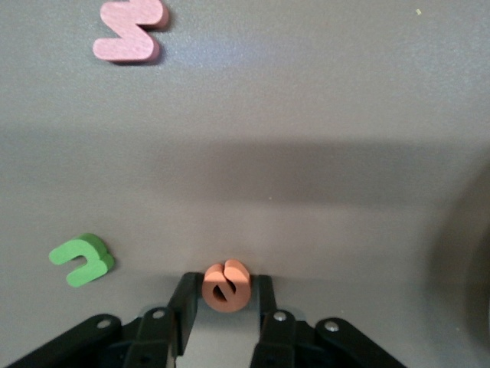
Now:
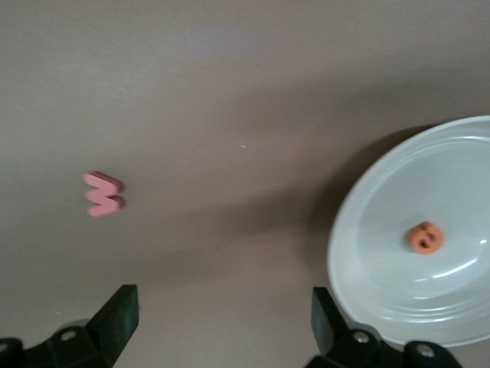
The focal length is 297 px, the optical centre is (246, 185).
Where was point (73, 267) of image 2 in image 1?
[25, 157]
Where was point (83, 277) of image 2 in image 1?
[37, 181]
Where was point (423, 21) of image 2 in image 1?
out of view
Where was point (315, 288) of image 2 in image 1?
on the gripper
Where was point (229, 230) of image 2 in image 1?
[329, 166]
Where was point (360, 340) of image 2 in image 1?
on the gripper
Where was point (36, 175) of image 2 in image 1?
out of view
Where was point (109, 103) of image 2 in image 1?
out of view
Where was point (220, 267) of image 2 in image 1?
[285, 231]
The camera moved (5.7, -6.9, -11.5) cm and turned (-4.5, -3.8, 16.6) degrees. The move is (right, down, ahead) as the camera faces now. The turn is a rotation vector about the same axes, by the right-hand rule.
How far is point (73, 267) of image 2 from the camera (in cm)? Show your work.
In image 1: (25, 157)
Lens distortion: small
Without the rotation = (25, 157) rotated by (4.5, 3.8, -16.6) degrees = (51, 194)
Parallax in y = 194 - 267 = -73 px
Pixels from centre = 194 - 185 = 9 px
Depth = (focal length * move down - pixels from centre * move ahead) / parallax = (297 * (-6.9) - 9 * (-11.5)) / (-73) = (-2049.3 - (-103.5)) / (-73) = -1945.8 / (-73) = 26.7 cm
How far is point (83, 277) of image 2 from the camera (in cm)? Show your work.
In image 1: (37, 181)
Lens distortion: small
Without the rotation = (37, 181) rotated by (4.5, 3.8, -16.6) degrees = (69, 213)
Parallax in y = 213 - 277 = -64 px
Pixels from centre = 213 - 185 = 28 px
Depth = (focal length * move down - pixels from centre * move ahead) / parallax = (297 * (-6.9) - 28 * (-11.5)) / (-64) = (-2049.3 - (-322)) / (-64) = -1727.3 / (-64) = 27.0 cm
